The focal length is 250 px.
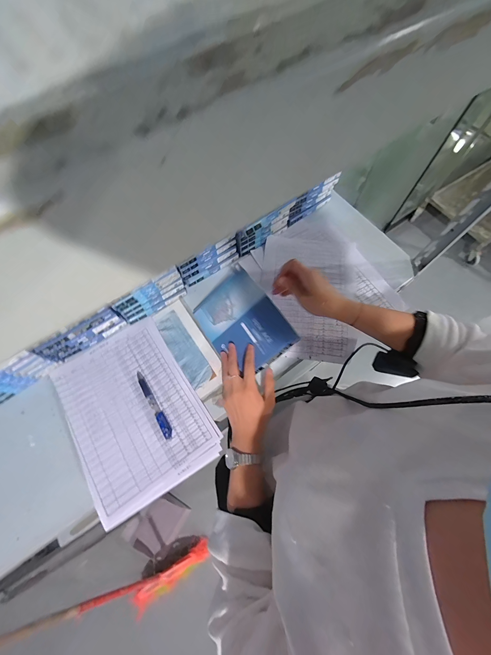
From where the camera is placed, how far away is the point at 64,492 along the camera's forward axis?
0.460m

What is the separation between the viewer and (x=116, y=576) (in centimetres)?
112.7

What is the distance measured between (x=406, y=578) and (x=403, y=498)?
0.049 m

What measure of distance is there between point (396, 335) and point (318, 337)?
14.2 centimetres

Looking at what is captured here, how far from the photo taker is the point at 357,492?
22.3cm

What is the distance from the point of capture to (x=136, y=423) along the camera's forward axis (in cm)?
46.0

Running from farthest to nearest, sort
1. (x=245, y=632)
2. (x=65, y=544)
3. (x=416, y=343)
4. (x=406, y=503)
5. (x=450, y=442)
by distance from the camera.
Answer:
(x=65, y=544) > (x=416, y=343) > (x=245, y=632) > (x=450, y=442) > (x=406, y=503)

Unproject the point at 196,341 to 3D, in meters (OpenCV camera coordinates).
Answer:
(-0.099, 0.028, 0.515)

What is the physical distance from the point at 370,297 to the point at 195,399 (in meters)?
0.418

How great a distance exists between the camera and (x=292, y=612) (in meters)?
0.198

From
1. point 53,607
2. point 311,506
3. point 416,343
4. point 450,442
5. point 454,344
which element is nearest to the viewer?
point 450,442

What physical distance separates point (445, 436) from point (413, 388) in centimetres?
8.7

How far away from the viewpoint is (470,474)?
0.619 ft

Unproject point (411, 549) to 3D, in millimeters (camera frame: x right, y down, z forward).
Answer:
(114, 152, 174)

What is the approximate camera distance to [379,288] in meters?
0.552

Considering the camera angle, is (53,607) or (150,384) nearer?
(150,384)

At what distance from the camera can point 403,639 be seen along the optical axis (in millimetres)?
149

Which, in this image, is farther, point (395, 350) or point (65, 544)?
point (65, 544)

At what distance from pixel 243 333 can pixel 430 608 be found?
382 millimetres

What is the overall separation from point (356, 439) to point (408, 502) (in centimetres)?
7.8

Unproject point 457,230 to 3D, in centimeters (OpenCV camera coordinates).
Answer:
(40.1, -18.4, 48.0)

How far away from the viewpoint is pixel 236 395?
0.432 metres

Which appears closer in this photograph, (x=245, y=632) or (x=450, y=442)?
(x=450, y=442)
